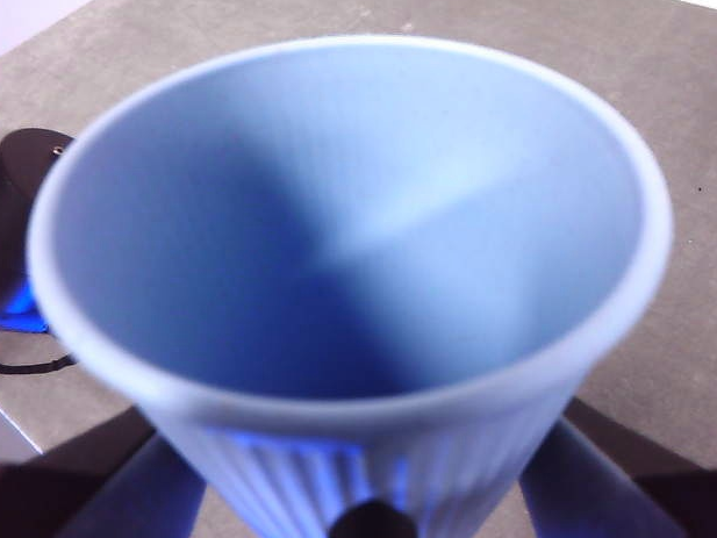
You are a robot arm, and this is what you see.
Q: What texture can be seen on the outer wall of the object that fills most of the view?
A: It has ridges running down its side.
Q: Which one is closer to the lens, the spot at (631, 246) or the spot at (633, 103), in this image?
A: The spot at (631, 246).
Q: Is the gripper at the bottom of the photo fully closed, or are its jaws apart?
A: Its jaws are apart, with one on each side of the frame's lower edge.
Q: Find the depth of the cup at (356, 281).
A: Around 131 mm.
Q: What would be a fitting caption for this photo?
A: A wrist camera looks down into an empty pale blue cup above a grey surface.
